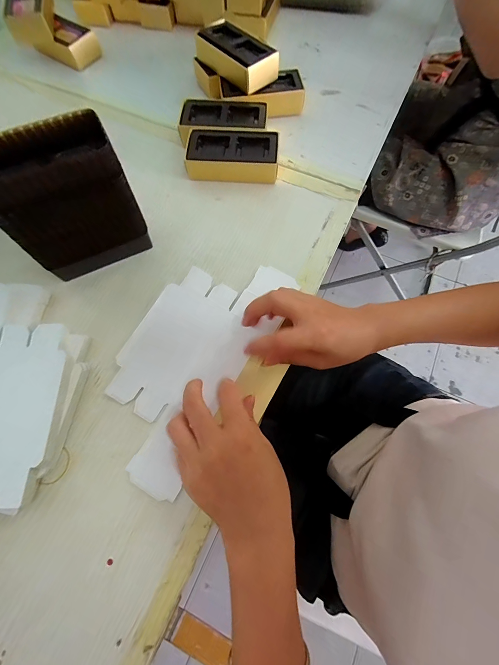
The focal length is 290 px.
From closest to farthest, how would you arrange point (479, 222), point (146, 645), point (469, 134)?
point (146, 645), point (469, 134), point (479, 222)

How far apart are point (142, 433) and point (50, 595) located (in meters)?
0.14

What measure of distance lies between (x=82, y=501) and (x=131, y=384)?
0.11m

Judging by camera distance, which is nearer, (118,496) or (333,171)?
(118,496)

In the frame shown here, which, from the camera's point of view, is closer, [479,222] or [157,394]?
[157,394]

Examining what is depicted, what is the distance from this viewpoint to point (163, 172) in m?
0.39

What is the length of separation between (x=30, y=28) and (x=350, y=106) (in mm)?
490

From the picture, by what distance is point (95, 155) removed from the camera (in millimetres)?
232

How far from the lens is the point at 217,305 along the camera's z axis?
31.4 cm

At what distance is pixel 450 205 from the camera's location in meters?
0.67

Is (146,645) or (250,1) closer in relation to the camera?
(146,645)

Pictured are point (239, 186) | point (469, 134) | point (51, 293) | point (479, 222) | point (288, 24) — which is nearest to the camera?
point (51, 293)

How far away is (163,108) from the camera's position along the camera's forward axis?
43.2 centimetres

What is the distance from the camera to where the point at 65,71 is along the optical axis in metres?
0.47

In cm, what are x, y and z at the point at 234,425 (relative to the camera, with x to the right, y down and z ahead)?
(-1.1, 6.9, 21.3)

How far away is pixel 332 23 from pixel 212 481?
2.440ft

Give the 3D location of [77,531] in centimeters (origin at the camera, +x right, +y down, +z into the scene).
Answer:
(-14.9, 17.2, 25.2)

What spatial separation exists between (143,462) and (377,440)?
0.885 ft

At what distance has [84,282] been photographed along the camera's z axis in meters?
0.33

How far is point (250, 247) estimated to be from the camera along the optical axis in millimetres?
347

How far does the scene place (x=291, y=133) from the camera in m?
0.41

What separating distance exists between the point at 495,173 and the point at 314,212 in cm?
52.4

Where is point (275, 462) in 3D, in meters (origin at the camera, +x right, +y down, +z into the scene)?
(0.021, 0.102, 0.229)
